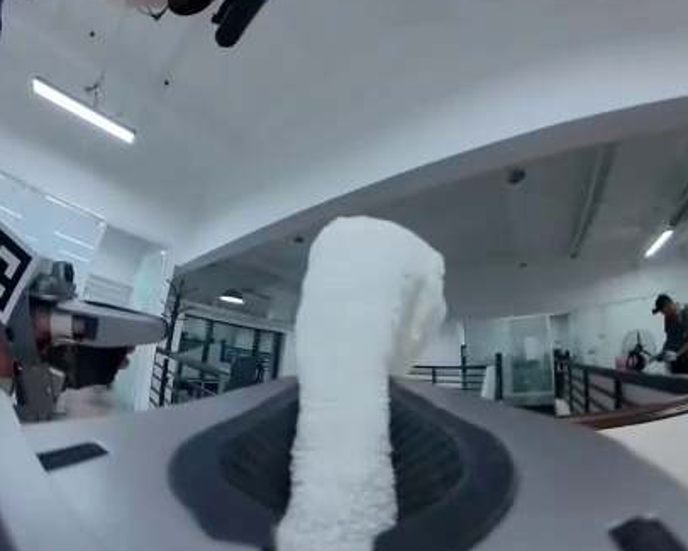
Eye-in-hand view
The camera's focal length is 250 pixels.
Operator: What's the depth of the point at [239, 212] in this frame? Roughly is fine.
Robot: About 2.4 metres
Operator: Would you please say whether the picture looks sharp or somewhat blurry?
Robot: Somewhat blurry
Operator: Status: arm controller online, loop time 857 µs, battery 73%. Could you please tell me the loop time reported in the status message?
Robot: 857 µs
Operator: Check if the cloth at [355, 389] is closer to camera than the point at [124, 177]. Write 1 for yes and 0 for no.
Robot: 1
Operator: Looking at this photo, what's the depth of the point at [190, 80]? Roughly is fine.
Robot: About 2.1 metres
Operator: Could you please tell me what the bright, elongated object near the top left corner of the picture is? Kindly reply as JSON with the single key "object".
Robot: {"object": "ceiling light"}
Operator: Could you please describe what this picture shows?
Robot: A fluffy white item, which looks like a cloth or towel, stands upright in front of a grey surface with a dark ridged area, inside a large indoor space with railings, glass partitions and a person in a cap off to the right.
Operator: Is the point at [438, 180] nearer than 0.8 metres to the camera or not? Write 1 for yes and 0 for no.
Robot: 0
